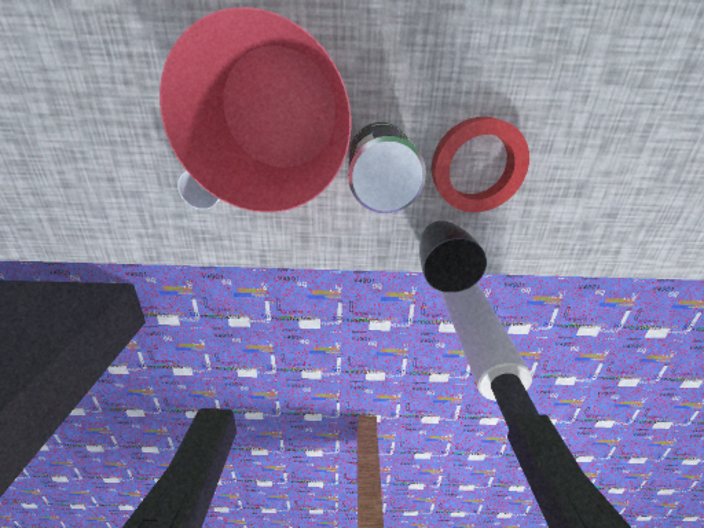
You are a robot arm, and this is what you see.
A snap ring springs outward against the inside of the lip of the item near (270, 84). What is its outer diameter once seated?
6.4 inches
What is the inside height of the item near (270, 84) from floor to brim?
4.2 inches
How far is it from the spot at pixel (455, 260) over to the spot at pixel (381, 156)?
8.3 inches
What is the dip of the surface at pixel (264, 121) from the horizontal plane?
0°
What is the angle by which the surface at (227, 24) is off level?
83°
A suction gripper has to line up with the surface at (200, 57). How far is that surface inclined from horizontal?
81°
